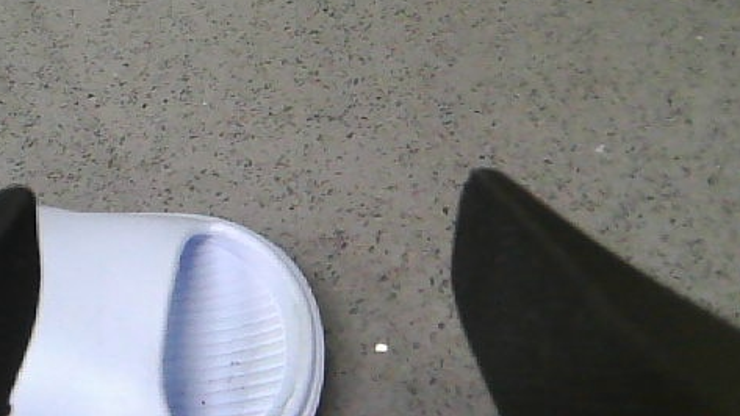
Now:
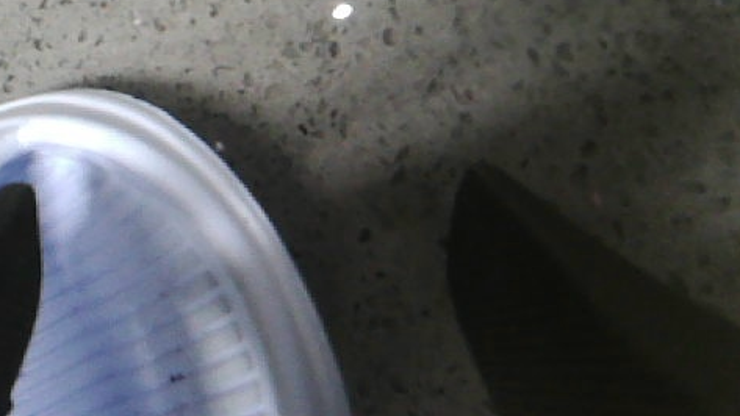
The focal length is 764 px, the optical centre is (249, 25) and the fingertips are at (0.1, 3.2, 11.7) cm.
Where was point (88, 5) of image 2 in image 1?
[227, 181]
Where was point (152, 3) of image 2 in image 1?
[261, 192]
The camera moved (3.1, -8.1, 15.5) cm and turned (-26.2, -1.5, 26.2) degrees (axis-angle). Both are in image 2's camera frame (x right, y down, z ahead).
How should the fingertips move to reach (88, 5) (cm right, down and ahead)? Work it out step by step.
Match in image 1: (227, 181)
Lens distortion: small
With the camera's turn undone = (227, 181) rotated by (26.2, 1.5, -26.2) degrees = (238, -173)
Shift in y = -173 - 5 = -178 px
Pixels from centre = -173 - 25 = -198 px
Depth = (focal length × move down - pixels from centre × move ahead) / shift = (764 × (-8.1) - (-198) × 15.5) / (-178) = (-6188.4 - (-3069)) / (-178) = -3119.4 / (-178) = 17.5 cm
Right of the camera = (x - centre x) × depth / focal length = (88 - 249) × 17.5 / 764 = -3.7 cm
Down from the camera = (y - centre y) × depth / focal length = (5 - 25) × 17.5 / 764 = -0.5 cm
Offset = (right, down, depth) - fingertips = (-3.7, -0.5, 17.5) - (0.1, 3.2, 11.7) = (-3.8, -3.7, 5.8) cm
If I closed now, would that point be between the fingertips? no
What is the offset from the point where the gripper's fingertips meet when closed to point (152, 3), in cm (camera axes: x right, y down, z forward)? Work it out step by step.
Match in image 1: (261, 192)
Lens distortion: small
With the camera's turn undone = (261, 192) rotated by (26.2, 1.5, -26.2) degrees = (274, -179)
Shift in y = -179 - 3 = -182 px
Pixels from centre = -179 - 25 = -204 px
Depth = (focal length × move down - pixels from centre × move ahead) / shift = (764 × (-8.1) - (-204) × 15.5) / (-182) = (-6188.4 - (-3162)) / (-182) = -3026.4 / (-182) = 16.6 cm
Right of the camera = (x - centre x) × depth / focal length = (152 - 249) × 16.6 / 764 = -2.1 cm
Down from the camera = (y - centre y) × depth / focal length = (3 - 25) × 16.6 / 764 = -0.5 cm
Offset = (right, down, depth) - fingertips = (-2.1, -0.5, 16.6) - (0.1, 3.2, 11.7) = (-2.2, -3.7, 4.9) cm
If I closed now, would that point be between the fingertips? no
